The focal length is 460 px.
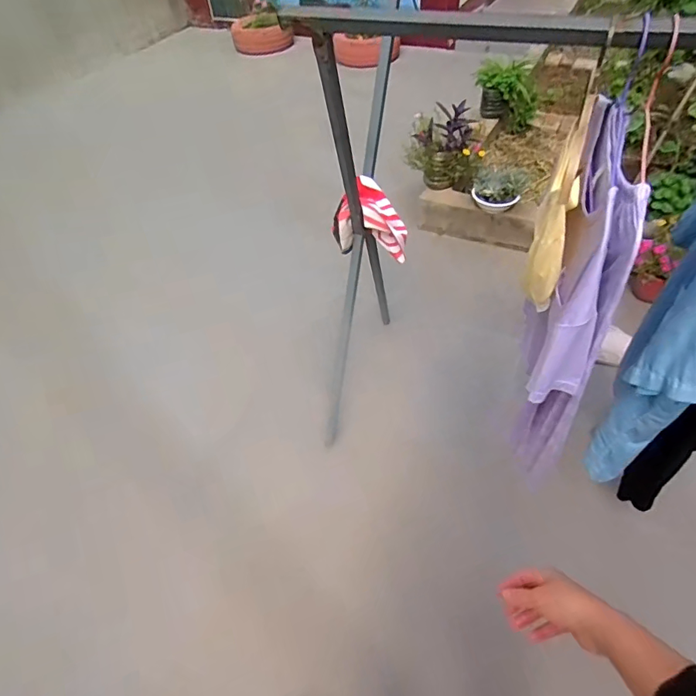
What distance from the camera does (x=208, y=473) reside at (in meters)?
1.485

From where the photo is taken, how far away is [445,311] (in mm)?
2079

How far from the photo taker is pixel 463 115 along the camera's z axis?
2.247m

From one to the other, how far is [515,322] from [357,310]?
2.272 feet

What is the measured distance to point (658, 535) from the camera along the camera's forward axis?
150.9 cm

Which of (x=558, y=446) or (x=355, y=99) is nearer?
(x=558, y=446)

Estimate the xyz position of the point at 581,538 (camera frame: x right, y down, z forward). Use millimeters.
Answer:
(844, 690, 1655)

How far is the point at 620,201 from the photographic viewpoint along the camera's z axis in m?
0.665

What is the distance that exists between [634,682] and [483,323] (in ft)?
5.538

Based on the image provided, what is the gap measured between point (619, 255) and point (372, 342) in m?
1.499

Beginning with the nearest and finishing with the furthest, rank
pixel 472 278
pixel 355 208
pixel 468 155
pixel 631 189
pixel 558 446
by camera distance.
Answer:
pixel 631 189 → pixel 558 446 → pixel 355 208 → pixel 472 278 → pixel 468 155

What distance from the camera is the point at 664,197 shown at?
192.4 cm

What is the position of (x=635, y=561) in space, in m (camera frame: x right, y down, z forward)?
(0.971, 0.720, 1.543)

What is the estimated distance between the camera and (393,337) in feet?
6.929

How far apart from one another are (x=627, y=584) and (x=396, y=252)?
1.382 m

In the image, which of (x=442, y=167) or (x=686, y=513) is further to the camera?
(x=442, y=167)

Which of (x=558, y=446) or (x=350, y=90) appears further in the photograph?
(x=350, y=90)

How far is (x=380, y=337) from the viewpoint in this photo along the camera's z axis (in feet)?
6.920

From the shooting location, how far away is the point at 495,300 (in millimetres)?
2027

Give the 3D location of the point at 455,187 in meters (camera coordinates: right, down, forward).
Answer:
(0.593, -0.884, 2.525)

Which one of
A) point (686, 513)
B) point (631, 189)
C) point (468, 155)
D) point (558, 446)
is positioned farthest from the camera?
point (468, 155)

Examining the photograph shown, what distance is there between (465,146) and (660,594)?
6.797 feet

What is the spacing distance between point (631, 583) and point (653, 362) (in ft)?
4.139
